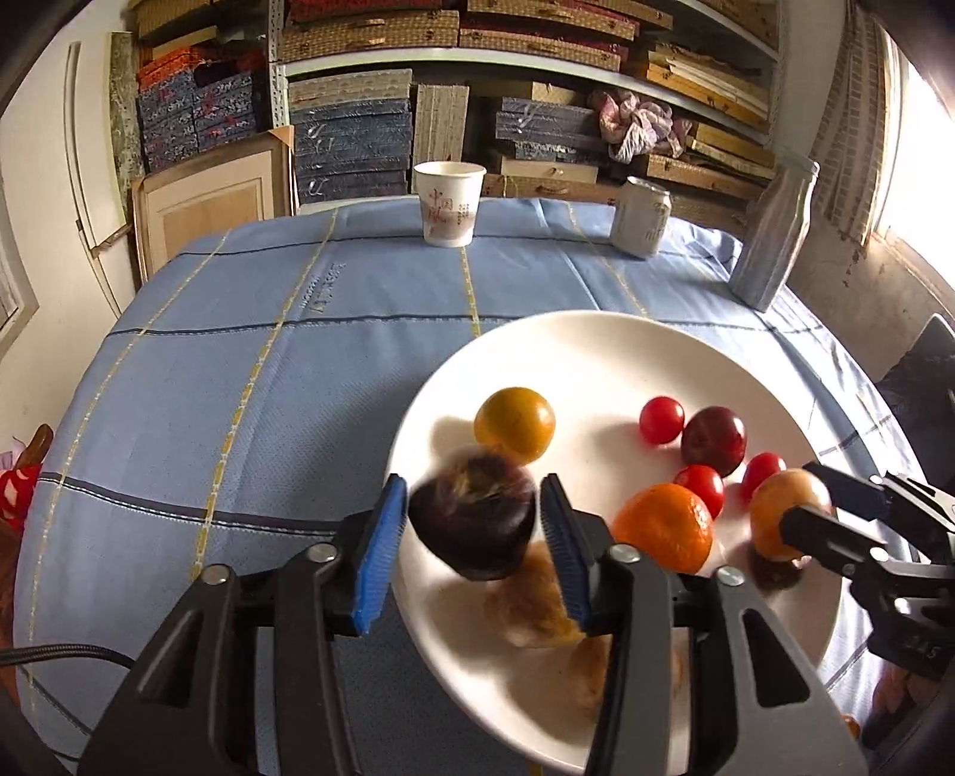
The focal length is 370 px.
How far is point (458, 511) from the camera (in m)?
0.105
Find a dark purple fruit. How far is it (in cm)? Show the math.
Location: (472, 513)
Edges: (433, 553), (533, 481)
Span in the image = √((533 - 433)² + (553 - 481)²) = 123 px
Real span ≈ 3.8 cm
Depth = focal length × real span / span in the image = 370 × 3.8 / 123 = 11.4 cm
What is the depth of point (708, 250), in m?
0.442
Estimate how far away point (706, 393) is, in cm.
21.4
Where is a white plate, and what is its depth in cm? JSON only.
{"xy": [598, 368], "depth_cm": 22.3}
